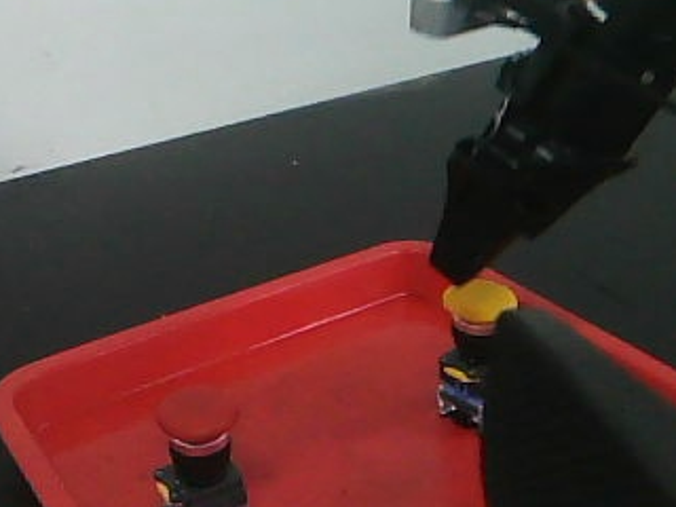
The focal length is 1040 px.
Prompt: Compute the up-down displacement of the red-capped switch at (201, 470) from the gripper's pointing axis in the end effector's frame.
Response: down: 0.254m

Prompt: How far should the end effector advance along its axis to be level with the red-capped switch at (201, 470)?
Response: 0.288m

